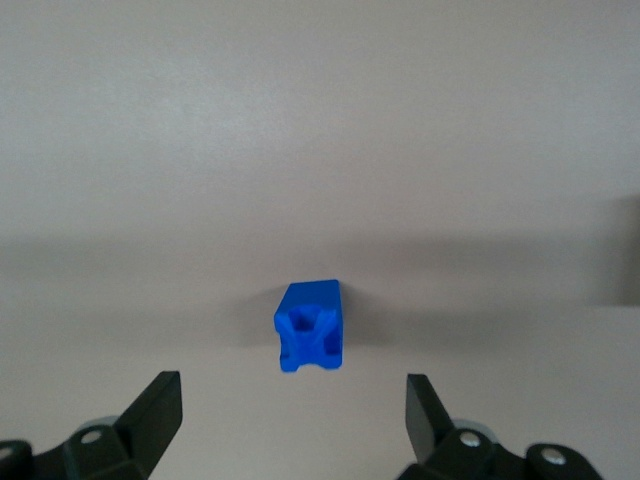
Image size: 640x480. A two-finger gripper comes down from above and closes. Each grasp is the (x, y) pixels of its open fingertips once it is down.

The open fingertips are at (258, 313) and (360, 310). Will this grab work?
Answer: Yes

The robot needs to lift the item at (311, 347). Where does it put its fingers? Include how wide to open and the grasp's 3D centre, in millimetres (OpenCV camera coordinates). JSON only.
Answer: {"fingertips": [[268, 332], [354, 324]], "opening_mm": 68, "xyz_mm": [-10, 68, 301]}

